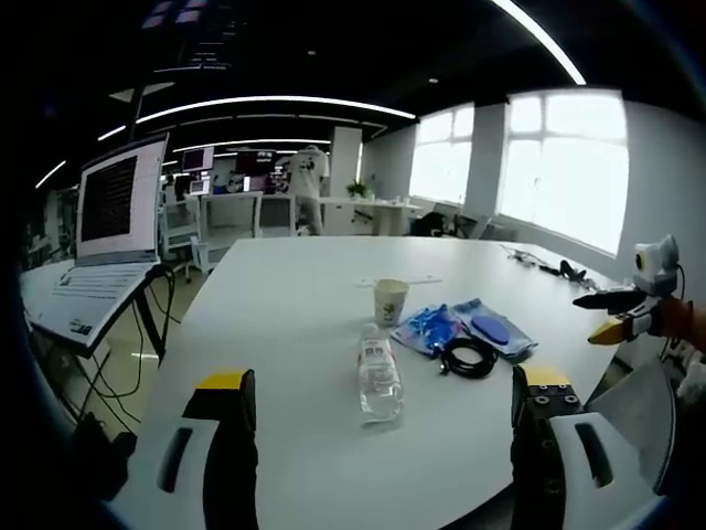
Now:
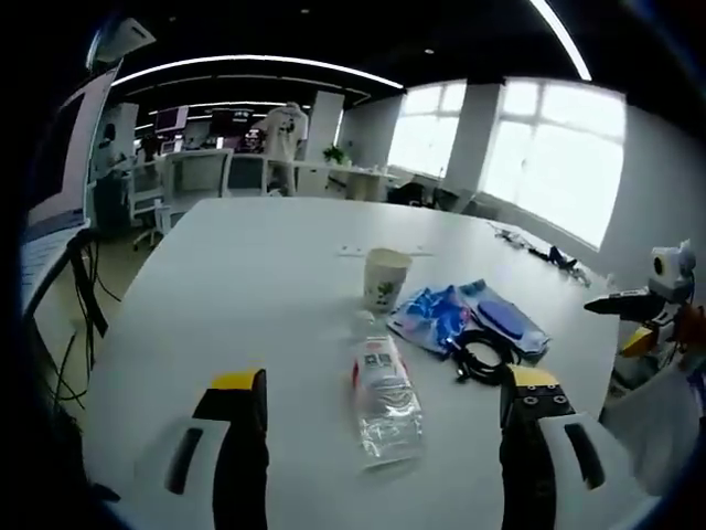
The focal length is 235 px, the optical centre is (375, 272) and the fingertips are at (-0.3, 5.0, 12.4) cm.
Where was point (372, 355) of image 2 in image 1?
[371, 348]
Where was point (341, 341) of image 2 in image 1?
[351, 347]
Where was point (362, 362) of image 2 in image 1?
[363, 354]
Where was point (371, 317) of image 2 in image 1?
[375, 327]
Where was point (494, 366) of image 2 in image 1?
[474, 363]
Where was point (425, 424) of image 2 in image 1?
[409, 400]
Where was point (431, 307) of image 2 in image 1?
[425, 321]
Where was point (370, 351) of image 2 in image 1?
[369, 346]
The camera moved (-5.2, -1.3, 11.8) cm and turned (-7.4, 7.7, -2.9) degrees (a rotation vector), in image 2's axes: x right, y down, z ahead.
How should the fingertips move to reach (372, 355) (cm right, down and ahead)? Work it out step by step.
Match in image 1: (371, 348)
Lens distortion: small
Without the rotation = (371, 348) rotated by (7.4, -7.7, 2.9) degrees = (337, 315)
Shift in y = 315 − 355 = -40 px
Pixels from centre = 315 − 272 = 43 px
Depth = (focal length × move down − pixels from centre × move ahead) ÷ shift = (235 × (-1.3) − 43 × 11.8) ÷ (-40) = (-305.5 − 507.4) ÷ (-40) = -812.9 ÷ (-40) = 20.3 cm
Right of the camera ≈ -0.3 cm
Down from the camera ≈ 7.5 cm
Offset = (right, down, depth) − fingertips = (-0.3, 7.5, 20.3) − (-0.3, 5.0, 12.4) = (0.0, 2.5, 7.9) cm
Between the fingers? no
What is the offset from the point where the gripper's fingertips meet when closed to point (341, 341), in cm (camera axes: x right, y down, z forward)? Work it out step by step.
Match in image 1: (351, 347)
Lens distortion: small
Without the rotation = (351, 347) rotated by (7.4, -7.7, 2.9) degrees = (317, 314)
Shift in y = 314 − 341 = -27 px
Pixels from centre = 314 − 272 = 42 px
Depth = (focal length × move down − pixels from centre × move ahead) ÷ shift = (235 × (-1.3) − 42 × 11.8) ÷ (-27) = (-305.5 − 495.6) ÷ (-27) = -801.1 ÷ (-27) = 29.7 cm
Right of the camera ≈ -4.5 cm
Down from the camera ≈ 9.1 cm
Offset = (right, down, depth) − fingertips = (-4.5, 9.1, 29.7) − (-0.3, 5.0, 12.4) = (-4.2, 4.1, 17.3) cm
Between the fingers? no
